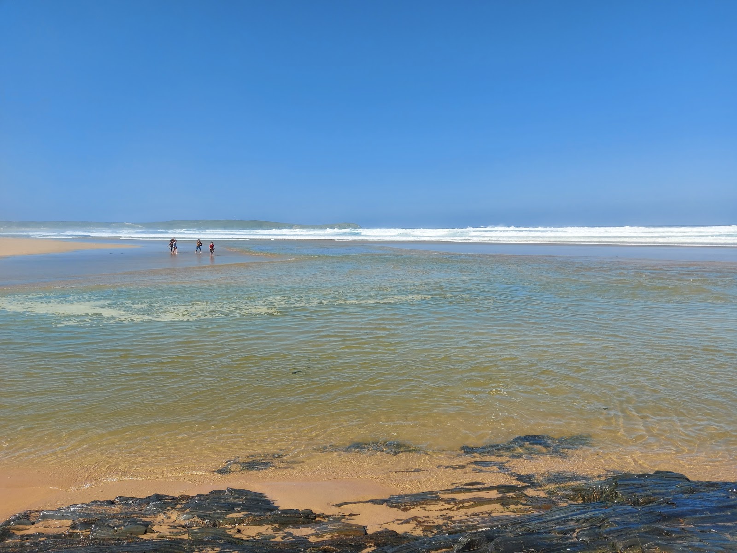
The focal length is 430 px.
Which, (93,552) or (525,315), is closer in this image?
(93,552)

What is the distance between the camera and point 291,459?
385 cm

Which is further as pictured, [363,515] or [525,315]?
[525,315]

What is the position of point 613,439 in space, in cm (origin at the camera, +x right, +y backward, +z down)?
(237, -418, 158)

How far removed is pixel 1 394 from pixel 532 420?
20.5ft

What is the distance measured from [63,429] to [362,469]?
312 centimetres

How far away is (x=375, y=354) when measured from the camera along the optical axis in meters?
6.82

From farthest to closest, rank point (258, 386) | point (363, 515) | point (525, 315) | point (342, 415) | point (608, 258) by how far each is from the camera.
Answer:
point (608, 258)
point (525, 315)
point (258, 386)
point (342, 415)
point (363, 515)

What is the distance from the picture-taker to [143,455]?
3895 mm

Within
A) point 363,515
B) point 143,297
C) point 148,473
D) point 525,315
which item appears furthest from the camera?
point 143,297

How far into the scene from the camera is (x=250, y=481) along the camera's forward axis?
136 inches

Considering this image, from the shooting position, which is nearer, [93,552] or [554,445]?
[93,552]

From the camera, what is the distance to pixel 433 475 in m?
3.52

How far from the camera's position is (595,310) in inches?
391

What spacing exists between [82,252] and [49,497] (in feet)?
110

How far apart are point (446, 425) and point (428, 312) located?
549 centimetres

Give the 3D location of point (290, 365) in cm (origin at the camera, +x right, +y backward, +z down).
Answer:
(-115, -635, 131)

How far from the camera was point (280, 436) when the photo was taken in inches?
169

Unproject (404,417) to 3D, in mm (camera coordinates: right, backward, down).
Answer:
(392, -4672, 1529)

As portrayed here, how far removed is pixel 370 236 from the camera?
6209cm

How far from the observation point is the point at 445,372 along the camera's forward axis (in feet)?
19.7

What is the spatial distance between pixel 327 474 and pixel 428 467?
852 mm

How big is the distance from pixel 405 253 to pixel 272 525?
1095 inches
